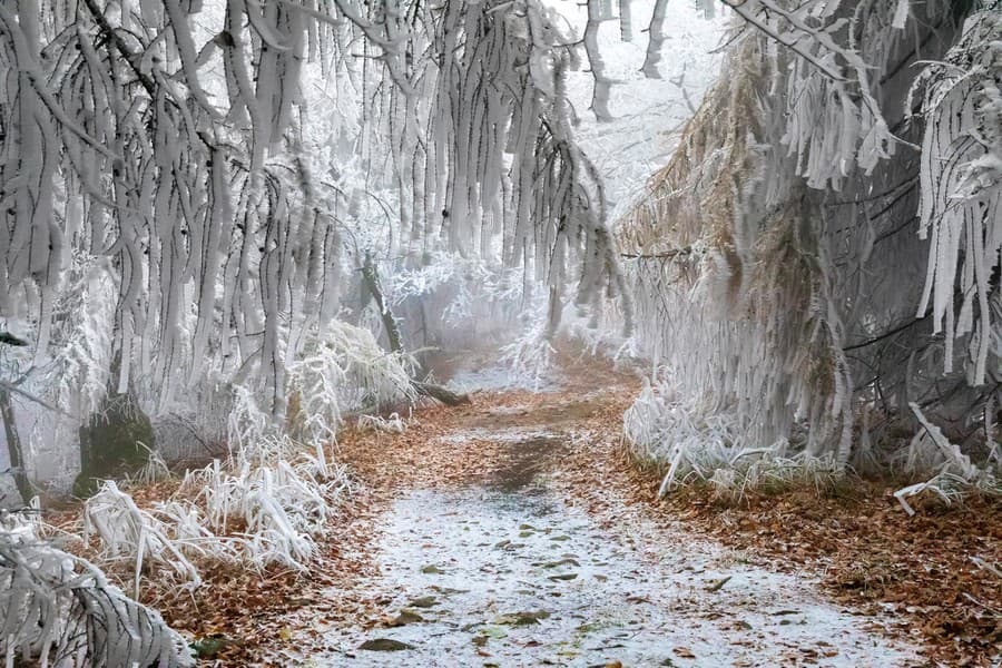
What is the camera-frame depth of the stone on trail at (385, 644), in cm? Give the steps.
Edge pixels: (359, 646), (412, 646)
Physical span across the line of sight ≈ 21.9 cm
Apparent span = 412 - 359 = 53 px
Focal length ≈ 720 px
Depth = focal length × physical span / apparent span = 720 × 21.9 / 53 = 297.5 cm
